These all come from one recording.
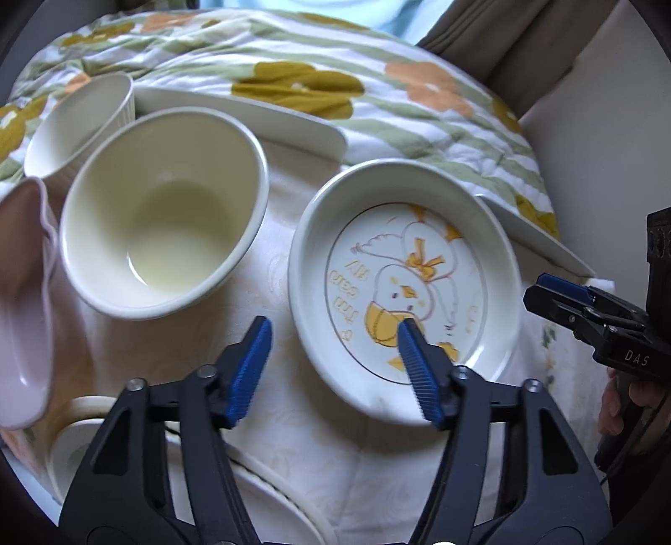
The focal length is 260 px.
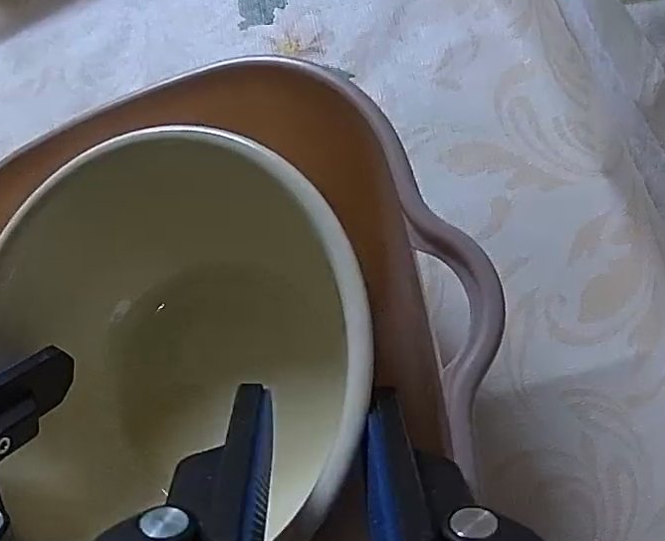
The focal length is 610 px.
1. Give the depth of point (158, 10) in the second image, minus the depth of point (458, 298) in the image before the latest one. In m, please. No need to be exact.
0.06 m.
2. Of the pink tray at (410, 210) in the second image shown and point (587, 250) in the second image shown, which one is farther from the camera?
Point (587, 250) in the second image shown.
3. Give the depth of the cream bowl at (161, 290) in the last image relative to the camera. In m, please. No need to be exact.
About 0.16 m.
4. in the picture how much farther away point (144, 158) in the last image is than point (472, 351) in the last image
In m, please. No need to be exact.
About 0.03 m.
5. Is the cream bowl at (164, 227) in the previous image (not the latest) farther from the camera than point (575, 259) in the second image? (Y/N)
N.
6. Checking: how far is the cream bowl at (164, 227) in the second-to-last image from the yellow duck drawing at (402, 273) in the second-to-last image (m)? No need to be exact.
About 0.16 m.
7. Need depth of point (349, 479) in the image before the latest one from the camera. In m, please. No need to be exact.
About 0.12 m.
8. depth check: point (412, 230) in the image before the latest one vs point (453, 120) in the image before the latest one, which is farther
Point (453, 120) in the image before the latest one.
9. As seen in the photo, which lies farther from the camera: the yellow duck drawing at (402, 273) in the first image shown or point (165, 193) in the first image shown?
The yellow duck drawing at (402, 273) in the first image shown.
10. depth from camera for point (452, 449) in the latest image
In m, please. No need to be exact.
About 0.11 m.
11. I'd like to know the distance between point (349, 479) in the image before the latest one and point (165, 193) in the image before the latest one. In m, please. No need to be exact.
About 0.21 m.
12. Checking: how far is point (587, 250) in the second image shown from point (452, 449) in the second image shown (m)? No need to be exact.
About 0.09 m.
